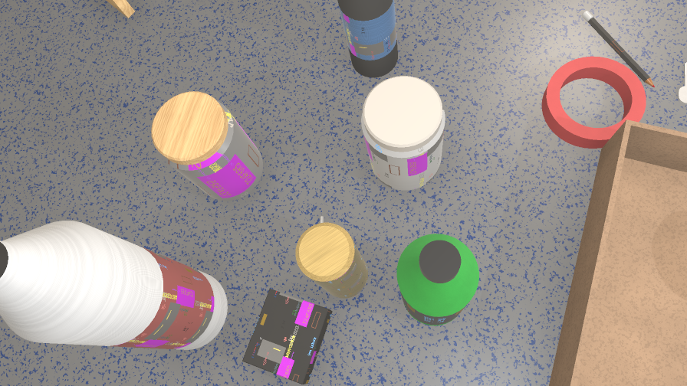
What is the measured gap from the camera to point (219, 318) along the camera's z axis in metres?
0.56

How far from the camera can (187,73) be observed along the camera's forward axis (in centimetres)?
69.0

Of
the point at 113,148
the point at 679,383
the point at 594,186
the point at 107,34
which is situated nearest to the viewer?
the point at 679,383

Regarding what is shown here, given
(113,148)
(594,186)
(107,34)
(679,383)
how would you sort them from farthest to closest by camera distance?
(107,34) → (113,148) → (594,186) → (679,383)

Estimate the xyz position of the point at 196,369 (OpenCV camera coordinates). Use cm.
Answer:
(-16.2, 19.5, 56.6)

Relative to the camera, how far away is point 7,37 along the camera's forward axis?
2.475 feet

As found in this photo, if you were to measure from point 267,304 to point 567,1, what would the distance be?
20.41 inches

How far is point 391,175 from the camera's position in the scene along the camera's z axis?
0.55 meters

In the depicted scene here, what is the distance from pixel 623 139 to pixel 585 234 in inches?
4.16

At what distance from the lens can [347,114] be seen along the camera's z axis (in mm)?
637

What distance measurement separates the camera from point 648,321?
0.52 m

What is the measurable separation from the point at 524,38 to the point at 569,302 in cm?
32.2

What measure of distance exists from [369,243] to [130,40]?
44.7cm

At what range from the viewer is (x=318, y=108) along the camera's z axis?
2.117 feet

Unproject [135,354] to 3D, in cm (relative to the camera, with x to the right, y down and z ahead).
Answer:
(-23.6, 18.3, 58.1)

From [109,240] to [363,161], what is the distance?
1.034 feet

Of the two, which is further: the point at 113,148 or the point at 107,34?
the point at 107,34

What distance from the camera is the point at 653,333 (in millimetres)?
511

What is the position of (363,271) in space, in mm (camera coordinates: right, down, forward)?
(20, 80, 520)

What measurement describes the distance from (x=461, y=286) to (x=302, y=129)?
0.32 m

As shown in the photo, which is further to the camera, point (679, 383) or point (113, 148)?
point (113, 148)

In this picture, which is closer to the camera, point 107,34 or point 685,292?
point 685,292

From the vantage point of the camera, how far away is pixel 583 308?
46.8 centimetres
